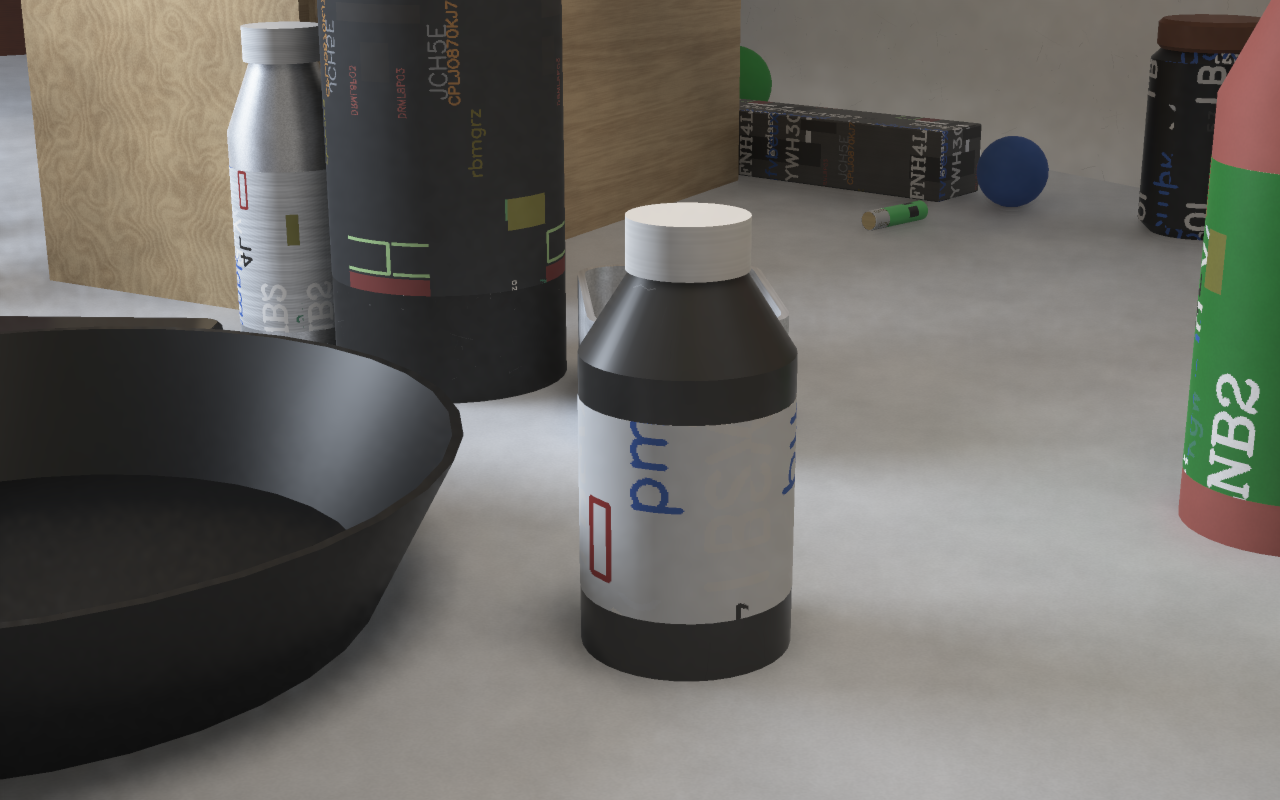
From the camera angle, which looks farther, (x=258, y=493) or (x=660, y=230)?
(x=258, y=493)

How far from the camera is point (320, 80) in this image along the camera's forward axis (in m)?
0.663

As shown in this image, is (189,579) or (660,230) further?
(189,579)

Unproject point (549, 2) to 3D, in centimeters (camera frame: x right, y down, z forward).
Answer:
(-3.2, -14.0, 62.0)

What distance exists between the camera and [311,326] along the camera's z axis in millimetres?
675

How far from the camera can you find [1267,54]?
0.471 metres

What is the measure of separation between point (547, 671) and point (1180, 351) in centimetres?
37.4

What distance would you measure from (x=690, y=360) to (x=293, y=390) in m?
0.185

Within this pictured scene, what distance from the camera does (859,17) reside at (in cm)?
140.1

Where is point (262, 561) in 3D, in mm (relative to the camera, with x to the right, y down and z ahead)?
(-104, 44, 482)

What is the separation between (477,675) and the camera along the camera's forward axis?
0.424m

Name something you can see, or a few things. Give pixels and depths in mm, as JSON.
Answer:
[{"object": "box", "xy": [859, 150], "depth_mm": 1032}, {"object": "ball", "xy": [1012, 171], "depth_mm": 968}]

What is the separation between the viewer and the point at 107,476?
549mm

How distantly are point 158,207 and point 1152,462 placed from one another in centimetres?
44.5

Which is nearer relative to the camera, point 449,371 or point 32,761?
point 32,761

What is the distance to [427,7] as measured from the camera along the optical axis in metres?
0.594

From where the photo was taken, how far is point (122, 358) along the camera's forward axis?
0.559m

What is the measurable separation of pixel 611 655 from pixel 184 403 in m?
0.197
